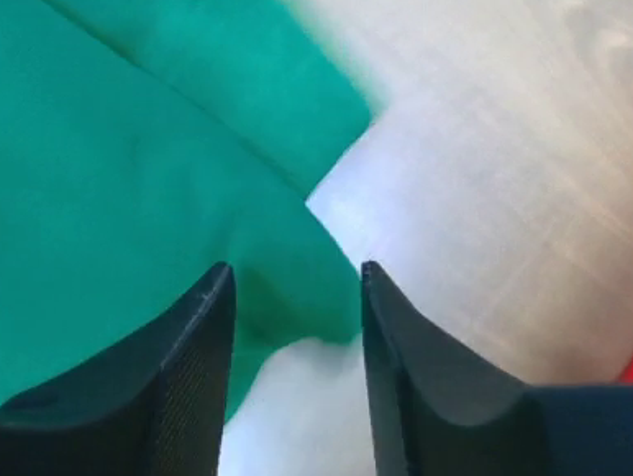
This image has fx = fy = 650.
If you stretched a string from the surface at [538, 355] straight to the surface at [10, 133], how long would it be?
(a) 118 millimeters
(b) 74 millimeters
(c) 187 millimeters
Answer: c
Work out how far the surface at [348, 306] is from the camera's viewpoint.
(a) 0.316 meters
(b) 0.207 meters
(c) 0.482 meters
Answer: b
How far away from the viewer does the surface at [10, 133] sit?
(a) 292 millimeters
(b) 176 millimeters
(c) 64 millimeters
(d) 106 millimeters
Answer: b
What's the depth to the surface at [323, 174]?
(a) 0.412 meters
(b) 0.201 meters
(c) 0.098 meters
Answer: b
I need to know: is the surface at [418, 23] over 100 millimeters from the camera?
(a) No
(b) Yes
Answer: b
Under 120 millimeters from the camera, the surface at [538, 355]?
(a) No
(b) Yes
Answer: a
